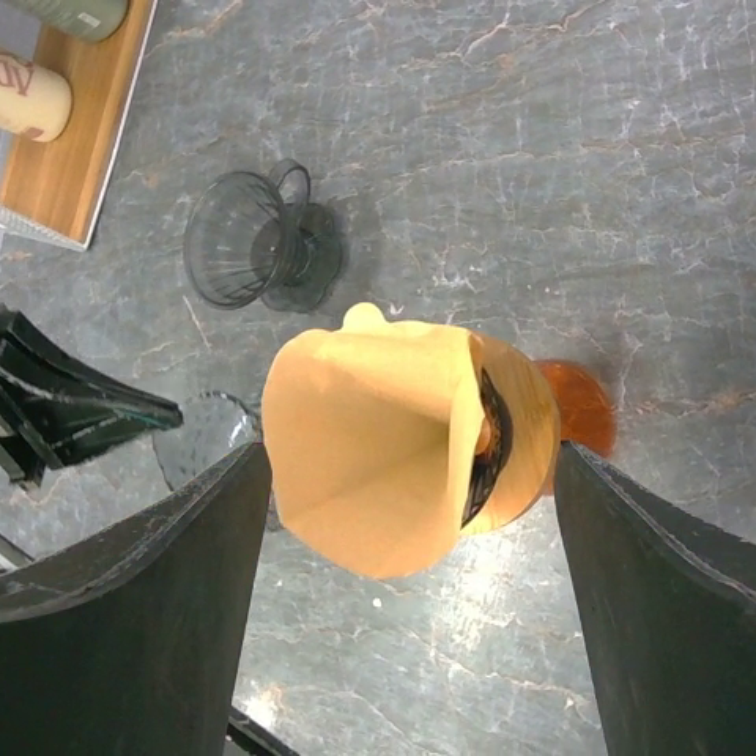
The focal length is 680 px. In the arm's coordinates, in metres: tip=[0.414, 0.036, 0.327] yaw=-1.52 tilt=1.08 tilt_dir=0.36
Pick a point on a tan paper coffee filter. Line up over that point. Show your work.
Tan paper coffee filter: pixel (378, 433)
Going straight down, the gripper lands at: (665, 454)
Offset right in the picture ≈ -0.103 m
Offset up in the picture ≈ 0.011 m
Picture right, in the arm's axes = (cos(yaw), sin(yaw)) = (cos(-1.52), sin(-1.52)) = (0.051, -0.999)
Picture up, in the arm's axes = (-sin(yaw), cos(yaw)) = (0.999, 0.051)
Move = offset right × picture right + offset up × picture up = -0.103 × (0.051, -0.999) + 0.011 × (0.999, 0.051) = (0.006, 0.103) m
Goal = tip + move = (0.414, 0.036) + (0.006, 0.103) = (0.420, 0.139) m
Distance to move = √(0.006² + 0.103²) = 0.103 m
Lined up already (within 0.02 m)? 0.103 ≥ 0.02, so no
